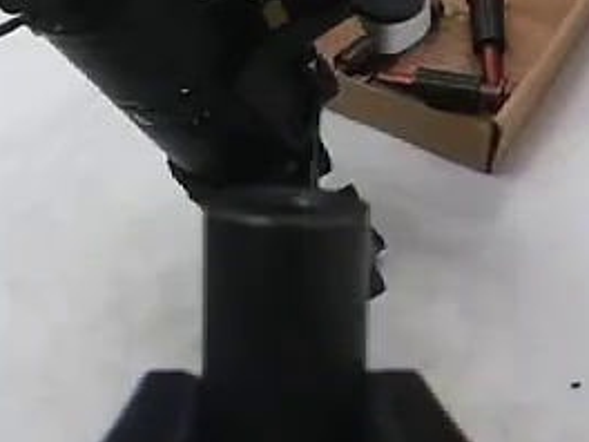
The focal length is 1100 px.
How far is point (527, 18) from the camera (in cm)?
60.5
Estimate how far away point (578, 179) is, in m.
0.538
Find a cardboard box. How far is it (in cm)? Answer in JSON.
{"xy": [561, 41], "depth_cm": 54.0}
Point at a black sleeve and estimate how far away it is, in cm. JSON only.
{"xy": [282, 351], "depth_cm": 11.2}
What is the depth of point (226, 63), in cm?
37.7
